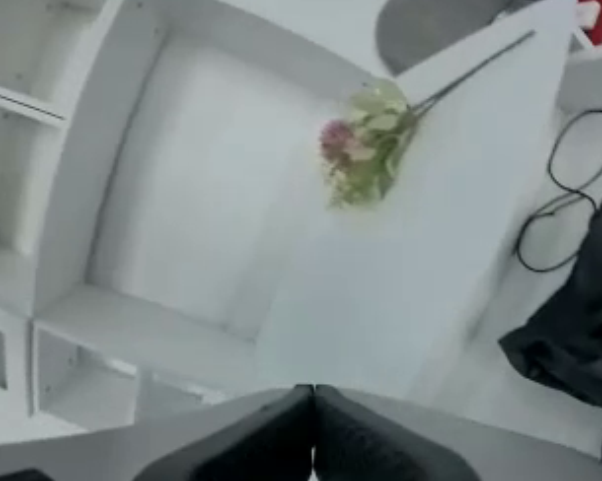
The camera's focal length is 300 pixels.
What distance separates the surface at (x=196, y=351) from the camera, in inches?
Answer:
26.3 inches
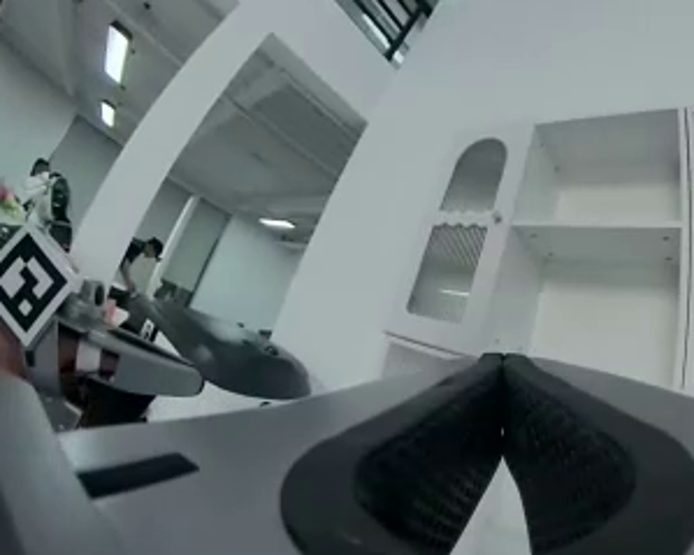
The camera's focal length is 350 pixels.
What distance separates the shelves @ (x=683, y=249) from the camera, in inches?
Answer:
17.1 inches
